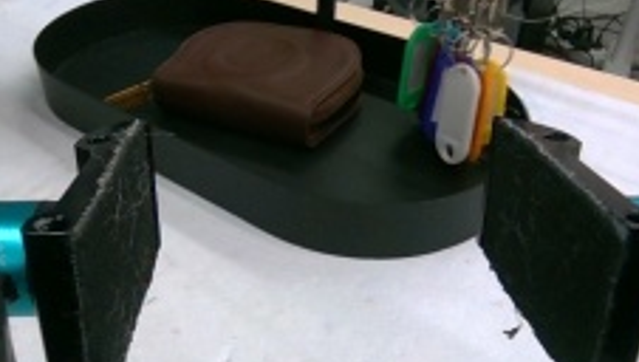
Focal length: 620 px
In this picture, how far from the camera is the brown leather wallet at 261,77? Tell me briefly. The camera is separated from the brown leather wallet at 261,77 by 0.328 m.
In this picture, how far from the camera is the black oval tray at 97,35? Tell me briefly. The camera is separated from the black oval tray at 97,35 by 0.416 m.
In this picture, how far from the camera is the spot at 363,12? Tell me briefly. The camera is separated from the spot at 363,12 by 0.508 m.
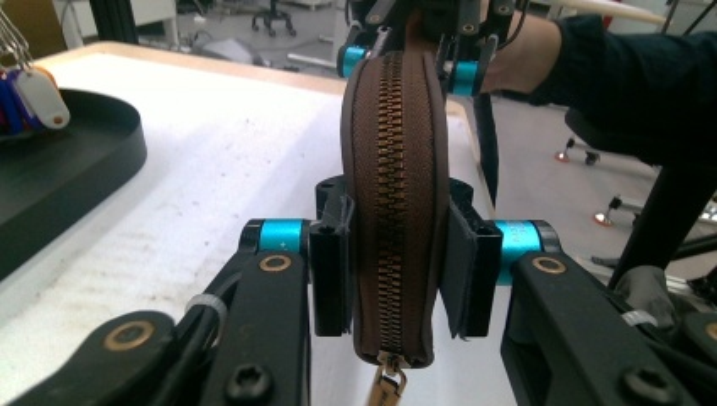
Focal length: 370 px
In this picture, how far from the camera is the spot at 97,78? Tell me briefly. The camera is separated from the spot at 97,78 by 0.426 m.
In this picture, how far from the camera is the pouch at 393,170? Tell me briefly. The camera is separated from the pouch at 393,170 by 0.088 m.
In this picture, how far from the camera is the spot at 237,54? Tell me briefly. The camera is separated from the spot at 237,54 by 1.778 m.
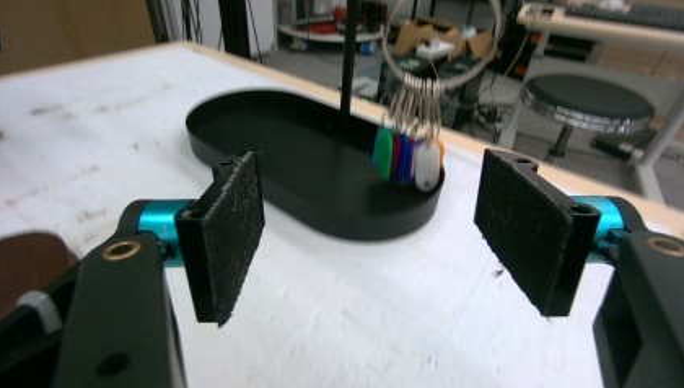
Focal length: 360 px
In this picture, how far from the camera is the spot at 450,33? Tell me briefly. The camera is separated from the spot at 450,33 by 2.322 m.
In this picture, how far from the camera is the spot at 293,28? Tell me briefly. The camera is separated from the spot at 293,28 by 2.746 m.
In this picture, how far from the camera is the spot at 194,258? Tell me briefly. The camera is separated from the spot at 194,258 by 0.074 m.
